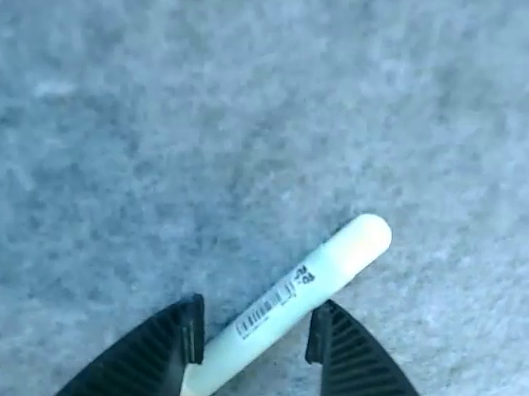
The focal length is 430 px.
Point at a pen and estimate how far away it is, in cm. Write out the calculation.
Position in the image: (315, 279)
Edges: (260, 297), (288, 330)
Apparent size = sqrt((288 - 260)^2 + (330 - 297)^2) = 43 px
Physical size: about 1.4 cm
Depth = focal length * physical size / apparent size = 430 * 1.4 / 43 = 14.0 cm
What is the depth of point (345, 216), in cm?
12.2
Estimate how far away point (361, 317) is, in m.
0.15
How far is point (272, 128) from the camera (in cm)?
10.5
